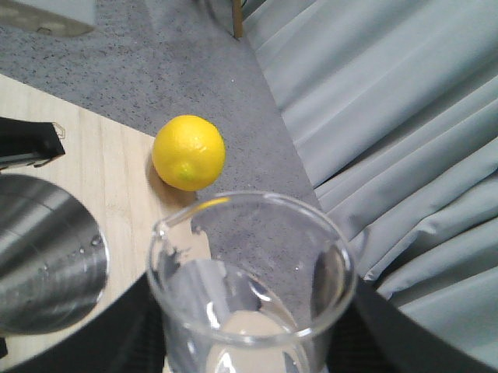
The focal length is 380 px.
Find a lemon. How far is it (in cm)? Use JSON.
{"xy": [189, 145], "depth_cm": 31.8}
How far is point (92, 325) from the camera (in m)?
0.077
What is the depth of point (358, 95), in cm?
66.6
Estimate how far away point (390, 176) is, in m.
0.575
